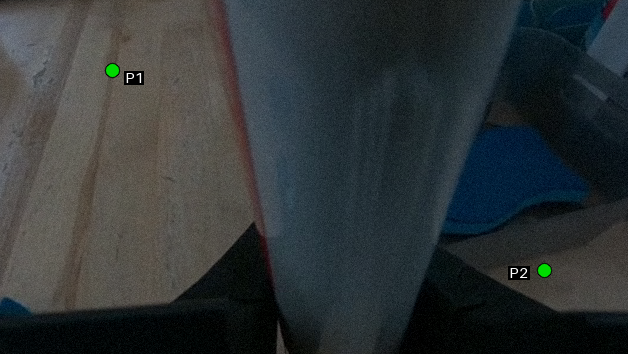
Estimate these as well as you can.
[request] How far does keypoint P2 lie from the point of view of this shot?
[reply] Approx. 0.242 m.
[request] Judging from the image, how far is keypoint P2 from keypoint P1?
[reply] Approx. 0.414 m.
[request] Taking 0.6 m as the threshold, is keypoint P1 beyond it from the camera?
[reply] No.
